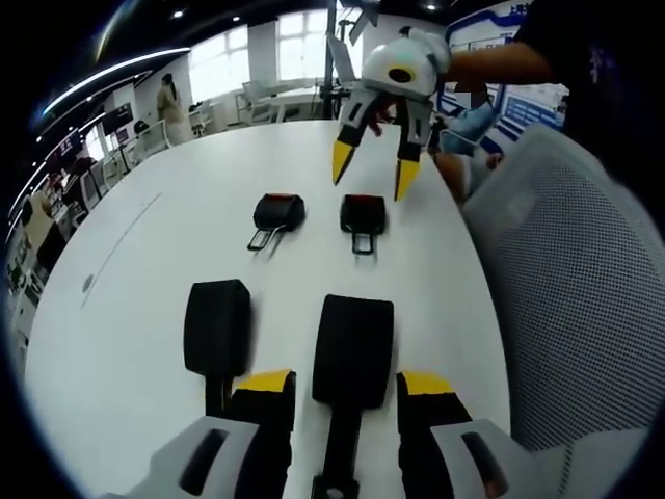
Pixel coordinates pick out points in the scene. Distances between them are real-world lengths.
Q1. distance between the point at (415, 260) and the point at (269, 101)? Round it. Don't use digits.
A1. eighty-seven inches

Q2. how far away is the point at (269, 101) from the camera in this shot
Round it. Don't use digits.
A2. sixty-two inches

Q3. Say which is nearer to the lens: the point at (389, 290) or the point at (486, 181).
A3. the point at (389, 290)

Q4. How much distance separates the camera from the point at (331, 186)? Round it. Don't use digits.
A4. twelve inches

